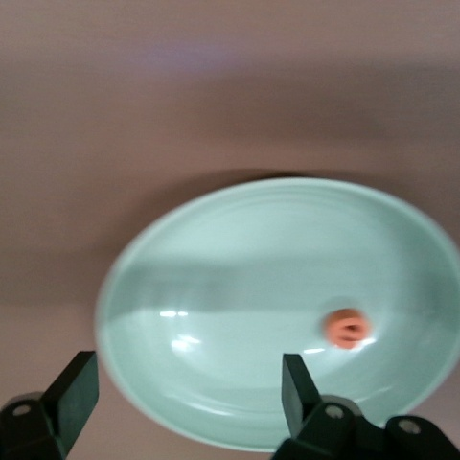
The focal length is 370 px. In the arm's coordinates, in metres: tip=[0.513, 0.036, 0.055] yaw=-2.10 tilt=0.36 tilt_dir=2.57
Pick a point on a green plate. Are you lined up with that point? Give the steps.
Green plate: at (224, 288)
Where the gripper would land: (198, 293)
Gap right in the image ≈ 0.015 m
Gap up in the image ≈ 0.003 m
Image right, in the arm's axes = (cos(yaw), sin(yaw)) = (cos(-2.10), sin(-2.10)) = (-0.505, -0.863)
Image up, in the arm's axes = (-sin(yaw), cos(yaw)) = (0.863, -0.505)
Move = gap right × image right + gap up × image up = 0.015 × (-0.505, -0.863) + 0.003 × (0.863, -0.505) = (-0.005, -0.014) m
Target = tip + move = (0.513, 0.036) + (-0.005, -0.014) = (0.508, 0.022) m
Distance to move = √((-0.005)² + (-0.014)²) = 0.015 m
Lined up (within 0.02 m)? 0.015 < 0.02, so yes
